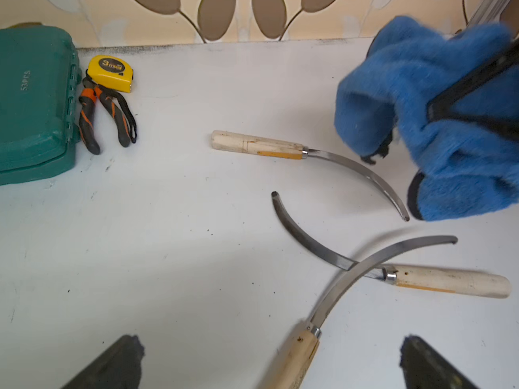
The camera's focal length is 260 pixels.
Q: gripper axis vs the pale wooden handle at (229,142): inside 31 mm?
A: No.
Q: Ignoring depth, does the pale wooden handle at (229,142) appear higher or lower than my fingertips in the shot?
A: Higher.
